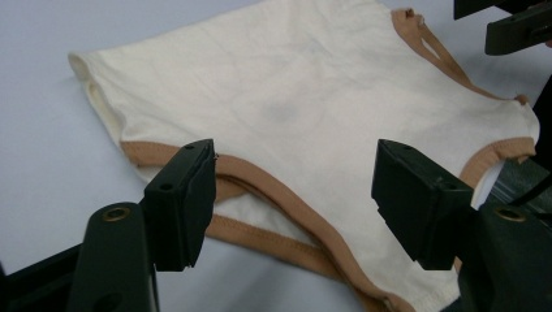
Operator: What's the depth of the spot at pixel (121, 85) in this frame (meters)? No need to be exact.
Robot: The camera sees the spot at pixel (121, 85) at a depth of 0.17 m.
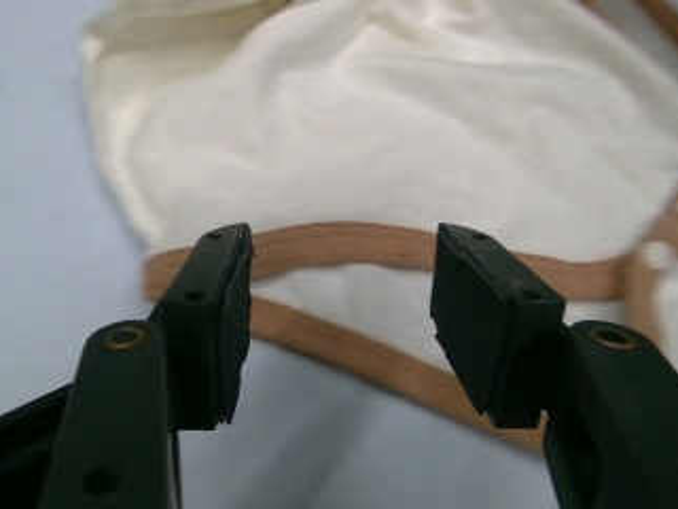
Operator: What's the depth of the spot at pixel (11, 272) in this frame (meters)? No need to be exact.
Robot: The camera sees the spot at pixel (11, 272) at a depth of 0.12 m.
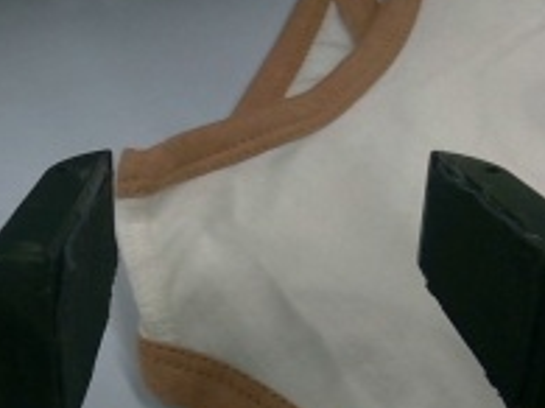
Operator: What's the depth of the spot at pixel (403, 62) in this frame (meters)? No need to be exact.
Robot: The camera sees the spot at pixel (403, 62) at a depth of 0.19 m.
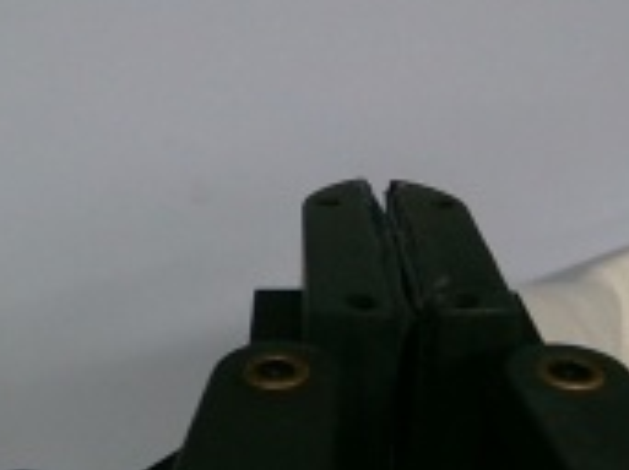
Operator: What's the depth of the spot at pixel (57, 137) in this frame (meters)? No need to be exact.
Robot: The camera sees the spot at pixel (57, 137) at a depth of 0.23 m.
